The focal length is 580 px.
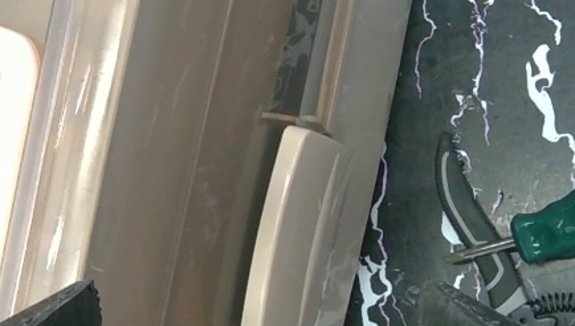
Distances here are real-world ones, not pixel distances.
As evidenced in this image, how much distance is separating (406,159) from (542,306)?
10.9 cm

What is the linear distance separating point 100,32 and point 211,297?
0.110 meters

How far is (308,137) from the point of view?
22.4cm

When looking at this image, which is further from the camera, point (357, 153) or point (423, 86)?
point (423, 86)

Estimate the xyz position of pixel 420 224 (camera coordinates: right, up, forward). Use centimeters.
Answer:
(7.6, -3.6, 33.0)

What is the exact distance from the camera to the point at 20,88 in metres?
0.190

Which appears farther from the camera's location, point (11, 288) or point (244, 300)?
point (244, 300)

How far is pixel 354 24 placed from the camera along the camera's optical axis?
10.08 inches

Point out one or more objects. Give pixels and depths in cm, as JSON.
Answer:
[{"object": "latch", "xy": [285, 233], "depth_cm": 22.2}]

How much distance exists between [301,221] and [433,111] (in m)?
0.145

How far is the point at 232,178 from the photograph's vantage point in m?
0.236

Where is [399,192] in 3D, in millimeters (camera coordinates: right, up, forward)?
(65, -18, 340)

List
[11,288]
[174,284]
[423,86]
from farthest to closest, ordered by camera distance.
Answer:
[423,86] > [174,284] > [11,288]

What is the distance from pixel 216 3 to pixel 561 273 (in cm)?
21.3

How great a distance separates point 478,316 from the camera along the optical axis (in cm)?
11.4

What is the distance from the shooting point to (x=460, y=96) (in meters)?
0.332

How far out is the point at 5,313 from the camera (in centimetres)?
17.8

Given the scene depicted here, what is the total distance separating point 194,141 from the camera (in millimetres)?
218
